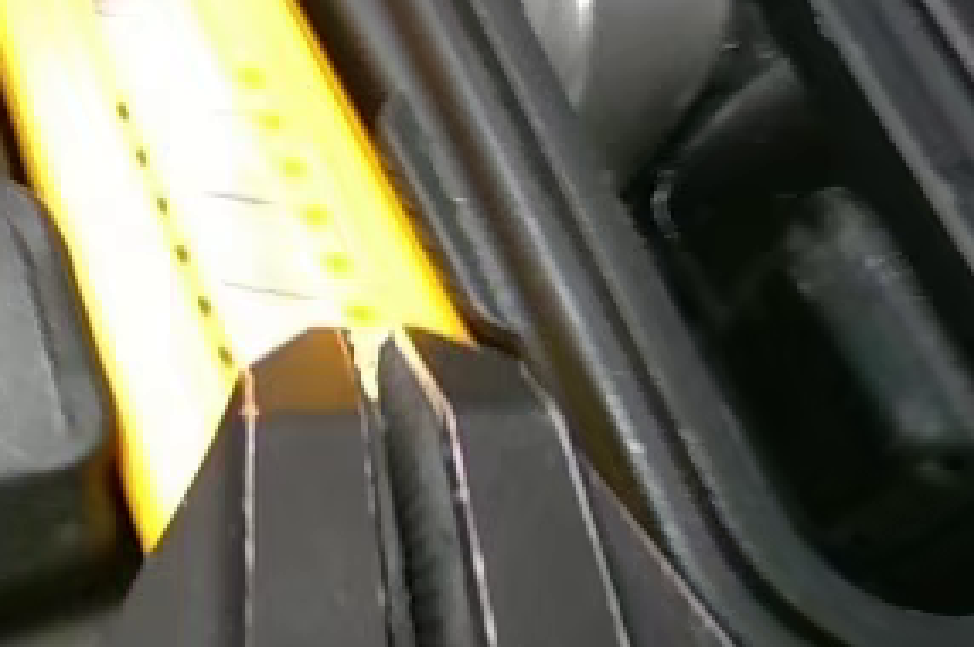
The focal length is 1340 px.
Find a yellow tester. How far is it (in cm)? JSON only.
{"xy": [202, 161], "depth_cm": 11.2}
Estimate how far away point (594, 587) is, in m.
0.067
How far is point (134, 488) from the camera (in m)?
0.101
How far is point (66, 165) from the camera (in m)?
0.111
